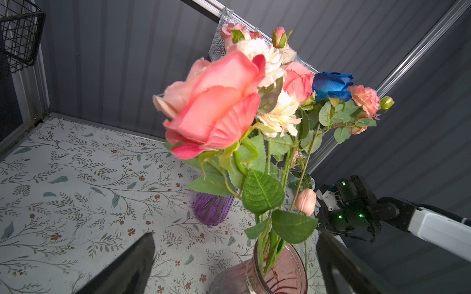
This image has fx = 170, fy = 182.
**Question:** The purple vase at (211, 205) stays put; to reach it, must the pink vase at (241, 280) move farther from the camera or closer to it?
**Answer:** farther

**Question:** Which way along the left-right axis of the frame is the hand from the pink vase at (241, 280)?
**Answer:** left

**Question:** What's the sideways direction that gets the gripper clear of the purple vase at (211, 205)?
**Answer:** right

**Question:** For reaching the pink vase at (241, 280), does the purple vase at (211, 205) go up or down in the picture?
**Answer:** down

